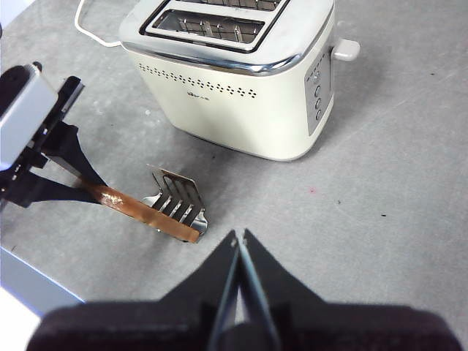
Input: Tell me the gap between the fingertips and the toaster. (Unit: inches) A rough figure will do. Digits only.
Output: 10
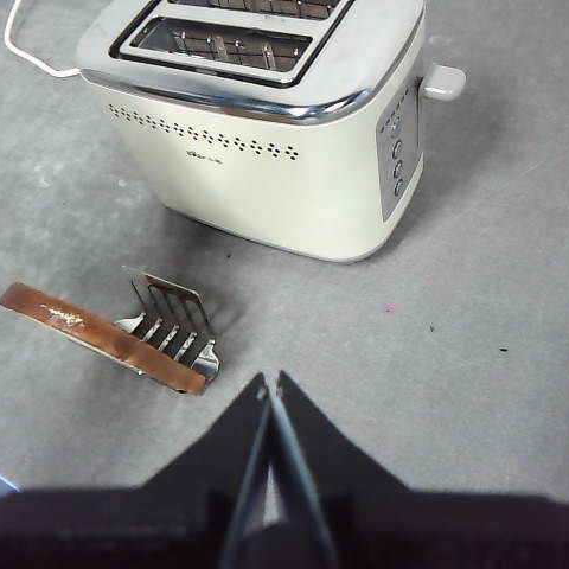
Input: Tell me the gap between the fingertips and the toaster. (Unit: inches) A rough figure will do. Digits only.
Output: 10
